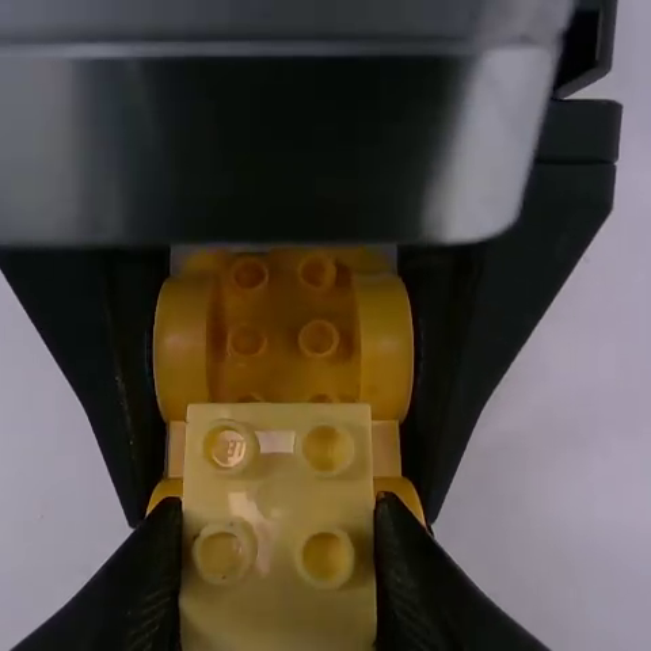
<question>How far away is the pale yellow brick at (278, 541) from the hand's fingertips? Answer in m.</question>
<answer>0.010 metres</answer>
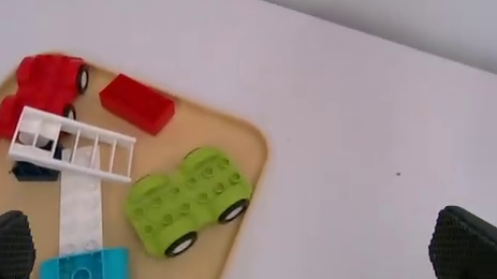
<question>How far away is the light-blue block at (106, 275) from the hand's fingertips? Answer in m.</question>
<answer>0.238 metres</answer>
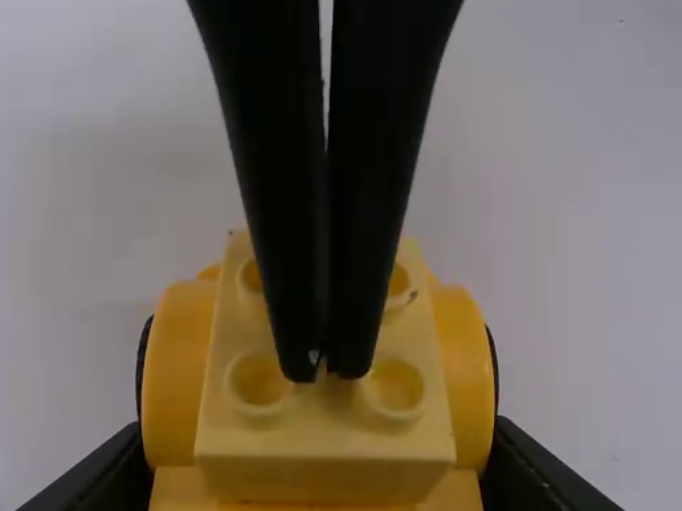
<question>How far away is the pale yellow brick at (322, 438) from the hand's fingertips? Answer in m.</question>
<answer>0.038 metres</answer>
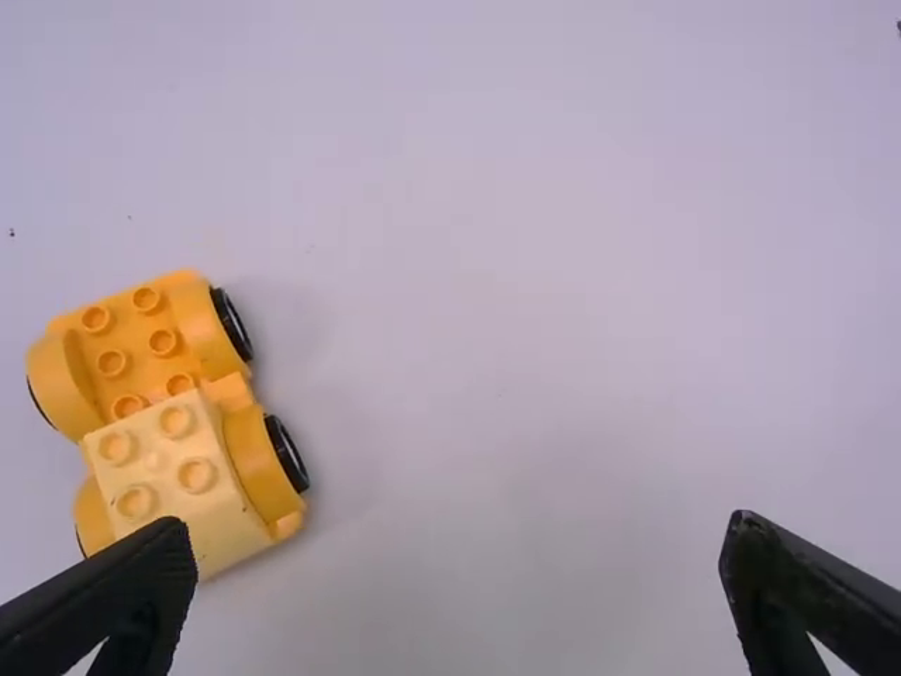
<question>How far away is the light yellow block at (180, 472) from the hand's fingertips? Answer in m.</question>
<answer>0.088 metres</answer>
